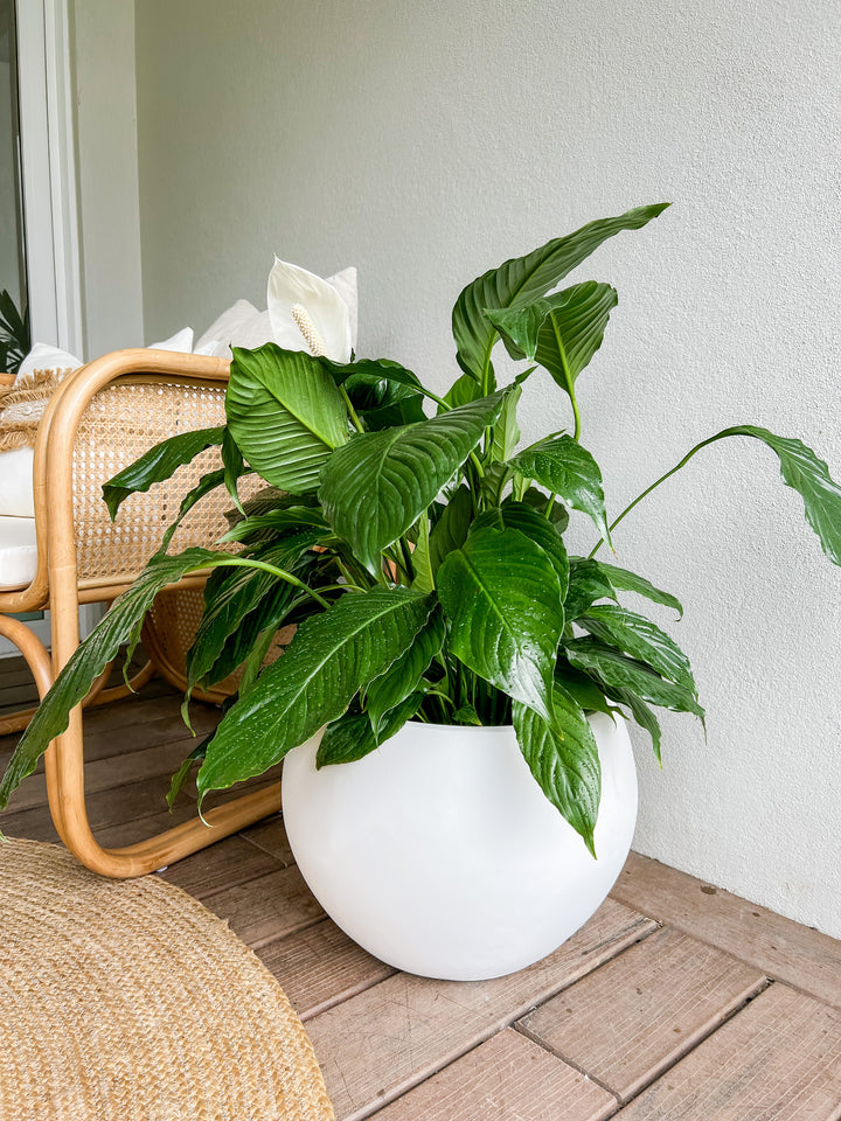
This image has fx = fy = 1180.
I want to know how far the white round planter at [454, 847] is from the wooden plank at [644, 1010]. Give it in m. A rough figure will do. 0.3 m
distance camera the large green leaf at [313, 681]
Give it in m. A rough figure will do. 1.2 m
How far is the chair armrest at [108, 446] located from the chair leg at [74, 777] in m? A rough figure will do. 0.4 m
Tell me the depth offset from the white round planter at [454, 847] to the chair armrest at [108, 446]. Give it in m. A rough figure will do. 0.4 m
How far is the chair leg at [74, 777] from me, looking through this camera in m? A rough figure will do. 1.5 m
Let me know the depth of the wooden plank at [644, 1010]. Give it in m. A rough figure will do. 1.3 m
If you stretched a string from the large green leaf at [313, 681] straight to point [479, 809], how long would it be in m? A rough figure will do. 0.2 m
